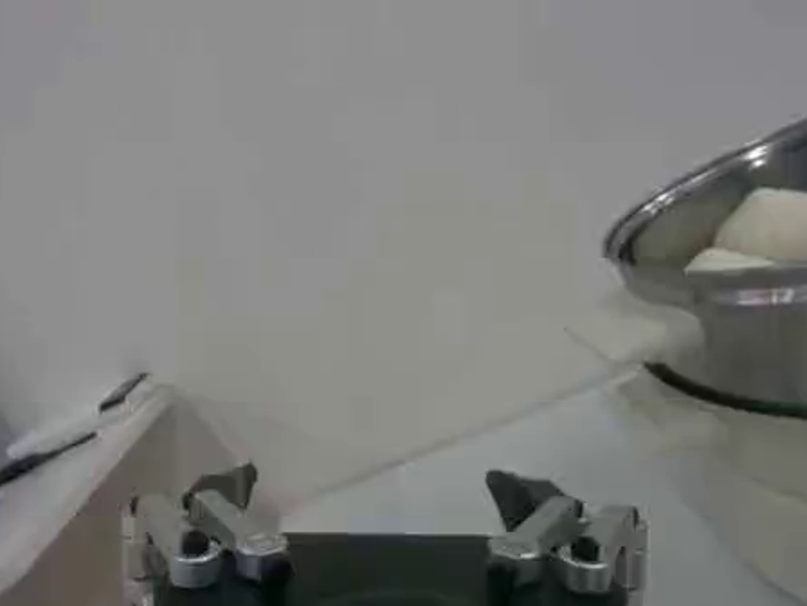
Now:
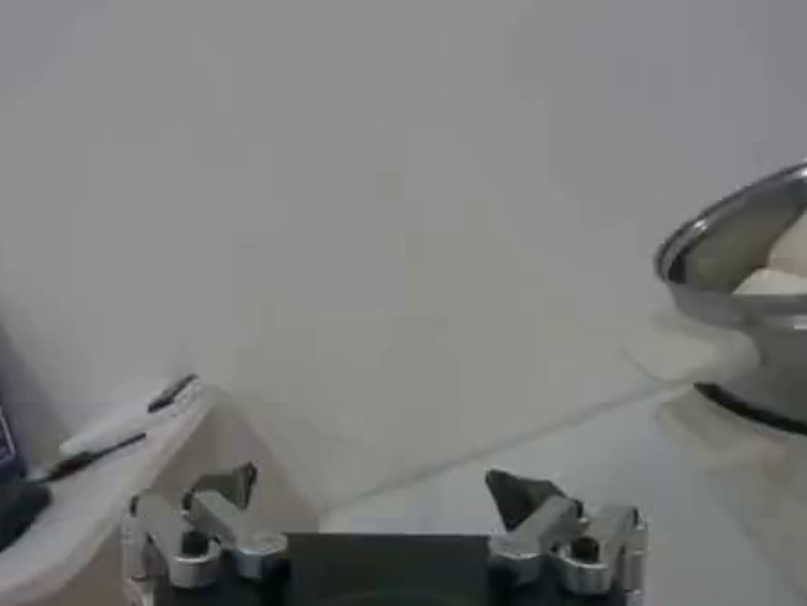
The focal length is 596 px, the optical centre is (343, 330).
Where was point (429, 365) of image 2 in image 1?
[387, 356]
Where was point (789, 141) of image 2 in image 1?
[734, 128]
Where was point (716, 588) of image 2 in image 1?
[669, 569]
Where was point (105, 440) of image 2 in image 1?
[53, 442]
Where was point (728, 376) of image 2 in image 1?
[676, 354]
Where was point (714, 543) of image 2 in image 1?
[668, 525]
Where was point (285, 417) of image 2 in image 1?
[242, 413]
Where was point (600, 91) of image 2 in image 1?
[551, 78]
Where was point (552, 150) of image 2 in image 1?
[505, 138]
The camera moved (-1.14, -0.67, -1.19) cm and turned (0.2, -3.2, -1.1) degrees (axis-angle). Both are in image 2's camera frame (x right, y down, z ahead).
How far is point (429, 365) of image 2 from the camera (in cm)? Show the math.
Match in image 1: (387, 356)
Lens distortion: small
With the camera's turn undone = (387, 356) rotated by (-0.2, 3.2, 1.1) degrees = (420, 359)
Shift in x = 420 − 429 = -9 px, too small to triangulate
Estimated depth ≈ 70.1 cm
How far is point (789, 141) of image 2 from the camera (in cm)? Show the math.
Match in image 1: (734, 128)
Lens distortion: small
With the camera's turn undone = (734, 128) rotated by (-0.2, 3.2, 1.1) degrees = (787, 130)
Shift in y = 130 − 141 = -11 px
Pixels from centre = 130 − 330 = -200 px
Depth = (focal length × move down − pixels from centre × move ahead) / shift = (596 × (-0.67) − (-200) × (-1.19)) / (-11) = (-399.32 − 238) / (-11) = -637.32 / (-11) = 57.9 cm
